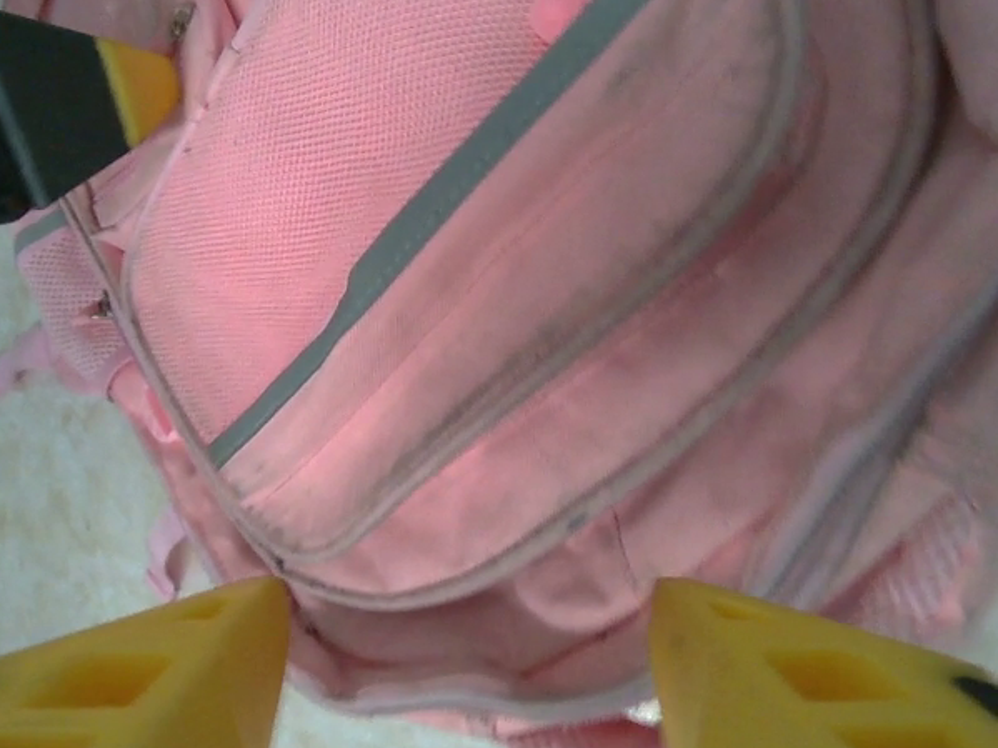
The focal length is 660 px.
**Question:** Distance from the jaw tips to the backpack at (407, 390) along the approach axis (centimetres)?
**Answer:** 9.4cm.

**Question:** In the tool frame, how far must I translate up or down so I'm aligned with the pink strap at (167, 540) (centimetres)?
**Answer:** 16.4cm down.

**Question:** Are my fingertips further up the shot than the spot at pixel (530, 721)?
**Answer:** Yes.

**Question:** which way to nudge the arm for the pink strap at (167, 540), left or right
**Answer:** Left.

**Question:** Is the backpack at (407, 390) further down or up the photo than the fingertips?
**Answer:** Up.

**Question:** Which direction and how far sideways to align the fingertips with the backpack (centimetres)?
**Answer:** 1.6cm to the left.

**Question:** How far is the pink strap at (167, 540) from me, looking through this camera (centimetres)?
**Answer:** 34.8cm.

